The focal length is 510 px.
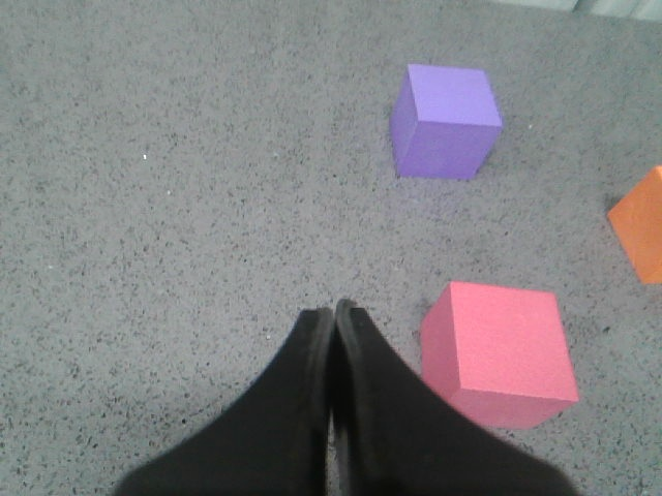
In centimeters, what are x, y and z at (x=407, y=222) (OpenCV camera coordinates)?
(5.5, -0.2, 36.8)

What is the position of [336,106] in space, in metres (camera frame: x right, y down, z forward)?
(0.004, -0.100, 0.430)

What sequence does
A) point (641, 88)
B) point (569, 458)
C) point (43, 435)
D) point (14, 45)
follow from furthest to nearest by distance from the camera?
point (641, 88), point (14, 45), point (569, 458), point (43, 435)

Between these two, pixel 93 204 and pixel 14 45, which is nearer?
pixel 93 204

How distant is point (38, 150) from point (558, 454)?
388 millimetres

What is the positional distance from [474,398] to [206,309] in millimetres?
161

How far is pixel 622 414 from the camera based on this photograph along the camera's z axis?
1.005 feet

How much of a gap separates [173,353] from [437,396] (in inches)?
9.52

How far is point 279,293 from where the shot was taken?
322 millimetres

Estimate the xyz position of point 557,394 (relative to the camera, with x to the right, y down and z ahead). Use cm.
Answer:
(10.8, 8.2, 24.6)

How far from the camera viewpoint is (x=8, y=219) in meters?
0.33

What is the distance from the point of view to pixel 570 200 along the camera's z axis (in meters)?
0.40

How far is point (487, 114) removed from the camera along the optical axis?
35.9 centimetres

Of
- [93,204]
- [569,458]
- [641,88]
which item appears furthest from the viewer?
[641,88]

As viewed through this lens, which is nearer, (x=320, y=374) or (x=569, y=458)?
(x=320, y=374)

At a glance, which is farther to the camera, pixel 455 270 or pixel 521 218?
pixel 521 218

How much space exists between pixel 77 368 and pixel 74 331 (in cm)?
2.3

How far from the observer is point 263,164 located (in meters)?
0.38

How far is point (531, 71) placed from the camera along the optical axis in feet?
1.63

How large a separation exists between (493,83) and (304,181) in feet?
0.73

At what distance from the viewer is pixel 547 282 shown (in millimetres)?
355

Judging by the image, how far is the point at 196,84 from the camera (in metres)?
0.42

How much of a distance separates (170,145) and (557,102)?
346 mm
